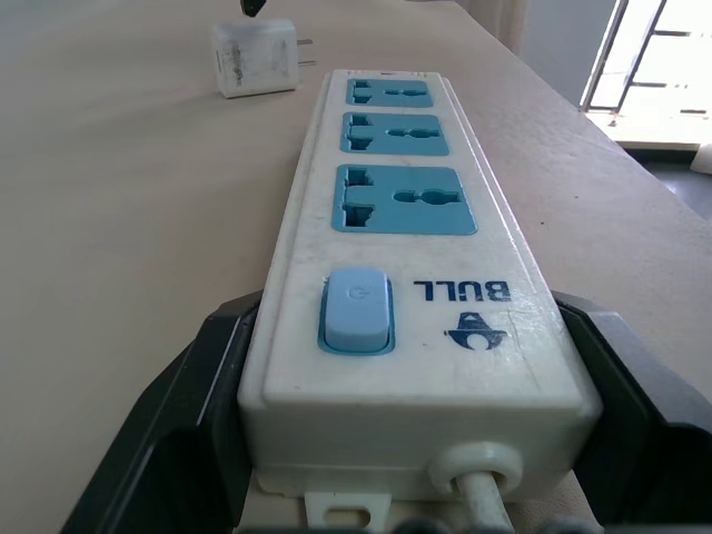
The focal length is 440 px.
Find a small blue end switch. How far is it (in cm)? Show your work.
Location: (357, 314)
Edge pixels: (325, 310), (389, 310)
Size in the image = 389 - 325 = 64 px
Real size: about 1.1 cm
Distance from the camera = focal length * real size / size in the image = 440 * 1.1 / 64 = 7.6 cm
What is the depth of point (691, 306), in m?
0.126
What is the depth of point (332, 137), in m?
0.139
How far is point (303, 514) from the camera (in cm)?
8.3
